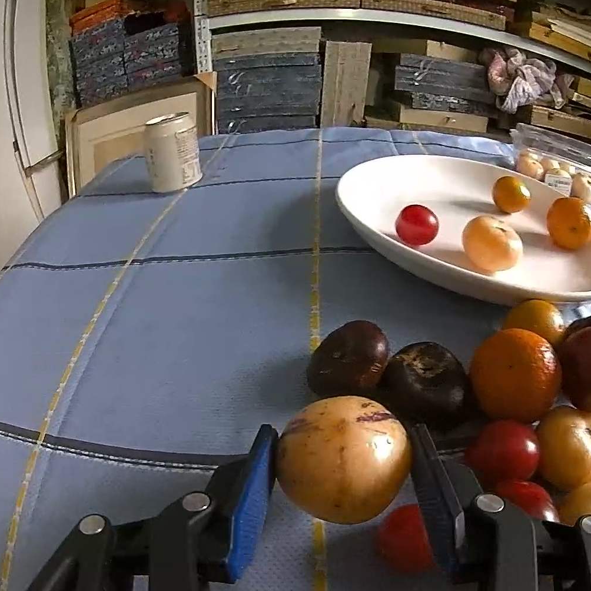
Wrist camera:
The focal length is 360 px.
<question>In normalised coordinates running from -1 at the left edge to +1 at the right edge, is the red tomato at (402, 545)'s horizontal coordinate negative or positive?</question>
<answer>positive</answer>
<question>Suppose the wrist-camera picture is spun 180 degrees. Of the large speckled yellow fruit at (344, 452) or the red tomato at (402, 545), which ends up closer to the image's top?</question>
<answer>the red tomato</answer>
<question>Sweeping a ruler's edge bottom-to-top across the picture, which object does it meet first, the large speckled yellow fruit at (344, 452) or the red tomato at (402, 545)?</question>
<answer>the red tomato</answer>
